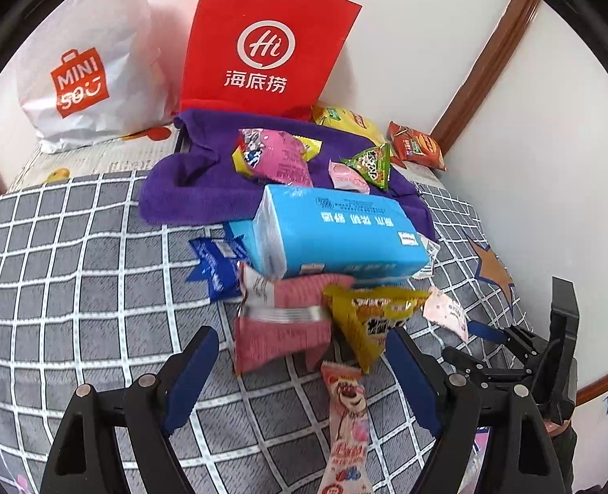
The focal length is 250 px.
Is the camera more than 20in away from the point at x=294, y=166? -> No
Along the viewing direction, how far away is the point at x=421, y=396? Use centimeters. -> 6.7
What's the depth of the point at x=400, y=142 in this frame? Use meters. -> 0.543
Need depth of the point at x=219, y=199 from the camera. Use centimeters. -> 21.0
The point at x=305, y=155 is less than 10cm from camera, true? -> No
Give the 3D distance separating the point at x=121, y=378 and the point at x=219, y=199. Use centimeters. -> 16.9
